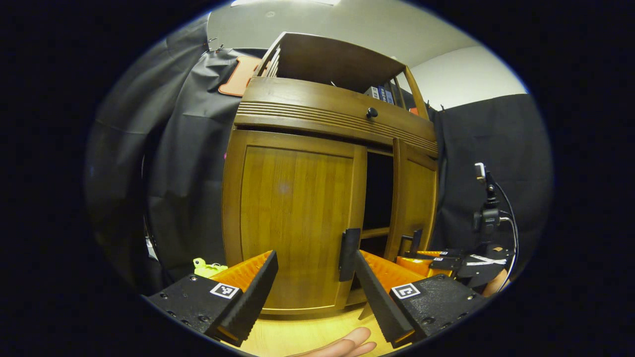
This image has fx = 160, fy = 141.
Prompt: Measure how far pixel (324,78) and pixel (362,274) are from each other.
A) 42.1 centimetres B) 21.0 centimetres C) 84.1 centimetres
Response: C

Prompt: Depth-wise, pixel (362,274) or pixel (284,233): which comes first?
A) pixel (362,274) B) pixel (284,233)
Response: A

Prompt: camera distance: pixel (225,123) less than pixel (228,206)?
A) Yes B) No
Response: B

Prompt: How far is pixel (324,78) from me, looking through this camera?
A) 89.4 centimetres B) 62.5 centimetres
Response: B

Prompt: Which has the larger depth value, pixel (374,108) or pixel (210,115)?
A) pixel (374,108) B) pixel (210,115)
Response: B

